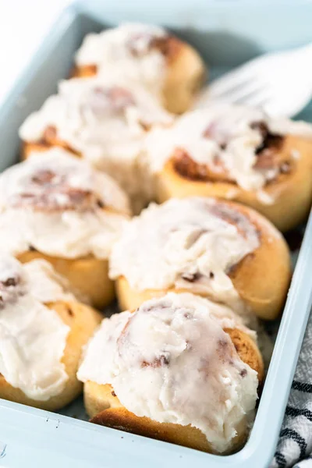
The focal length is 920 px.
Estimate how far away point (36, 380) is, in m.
0.405
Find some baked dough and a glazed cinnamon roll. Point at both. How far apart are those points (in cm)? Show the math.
Baked dough: at (244, 275), depth ≈ 43.1 cm
Glazed cinnamon roll: at (174, 373), depth ≈ 37.6 cm
Offset across the image ≈ 5.0 cm
Depth offset = 43.1 - 37.6 = 5.5 cm
Distance = √(offset across the image² + depth offset²) = √(5.0² + 5.5²) = 7.4 cm
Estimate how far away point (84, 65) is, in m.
0.585
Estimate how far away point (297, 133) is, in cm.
50.1
